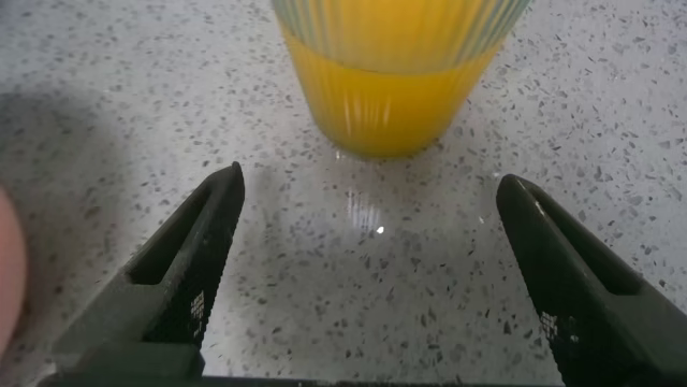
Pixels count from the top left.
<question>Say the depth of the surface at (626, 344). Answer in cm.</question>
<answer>7 centimetres.</answer>
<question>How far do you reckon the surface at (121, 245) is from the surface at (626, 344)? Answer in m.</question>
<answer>0.17 metres.</answer>
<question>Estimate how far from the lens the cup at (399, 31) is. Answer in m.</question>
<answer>0.08 metres.</answer>
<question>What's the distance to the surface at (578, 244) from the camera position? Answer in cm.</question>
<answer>9 centimetres.</answer>
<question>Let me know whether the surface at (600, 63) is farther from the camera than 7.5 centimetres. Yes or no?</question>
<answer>Yes.</answer>
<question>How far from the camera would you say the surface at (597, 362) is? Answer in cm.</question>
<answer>7 centimetres.</answer>
